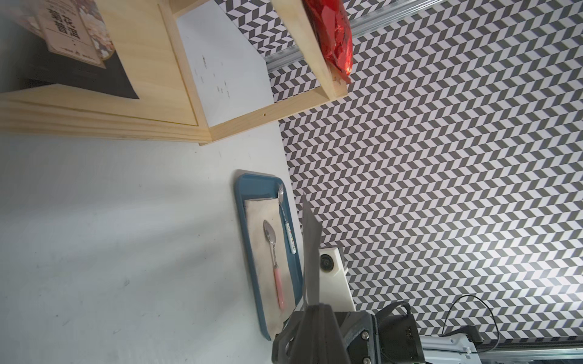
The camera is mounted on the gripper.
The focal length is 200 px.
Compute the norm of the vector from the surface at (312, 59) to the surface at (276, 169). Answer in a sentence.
The surface at (312, 59) and the surface at (276, 169) are 474 millimetres apart.

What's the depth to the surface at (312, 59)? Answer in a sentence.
The camera sees the surface at (312, 59) at a depth of 159 millimetres.

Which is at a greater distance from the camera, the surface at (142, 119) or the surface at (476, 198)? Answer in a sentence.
Of the surface at (142, 119) and the surface at (476, 198), the more distant from the viewpoint is the surface at (476, 198).

